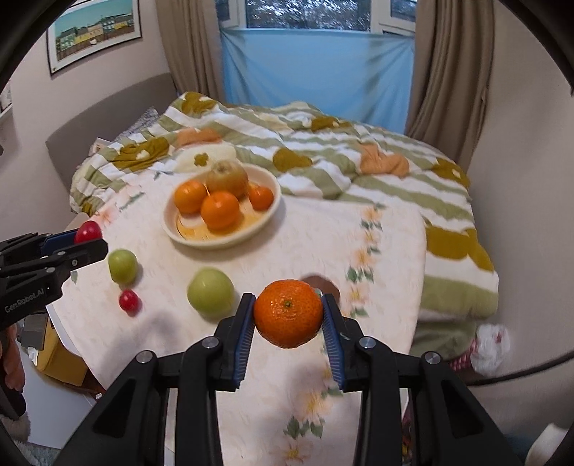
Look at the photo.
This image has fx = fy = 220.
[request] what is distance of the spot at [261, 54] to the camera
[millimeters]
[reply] 1190 mm
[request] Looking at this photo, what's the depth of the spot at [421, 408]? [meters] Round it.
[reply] 0.04 m
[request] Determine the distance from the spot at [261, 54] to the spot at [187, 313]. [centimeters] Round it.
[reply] 166 cm
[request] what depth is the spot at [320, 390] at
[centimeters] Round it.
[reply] 18 cm
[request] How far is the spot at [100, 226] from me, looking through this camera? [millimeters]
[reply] 364 mm
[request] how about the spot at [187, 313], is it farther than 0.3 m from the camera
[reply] no
